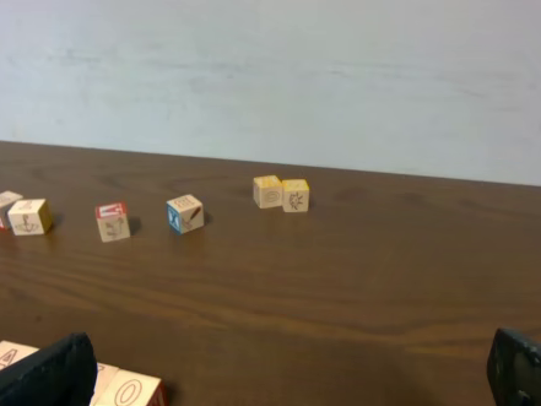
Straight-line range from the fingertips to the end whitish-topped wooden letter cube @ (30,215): 42.2 cm.
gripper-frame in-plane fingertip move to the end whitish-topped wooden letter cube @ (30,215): Left by 27.0 cm, down by 9.9 cm.
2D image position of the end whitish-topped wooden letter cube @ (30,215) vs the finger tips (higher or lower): Higher.
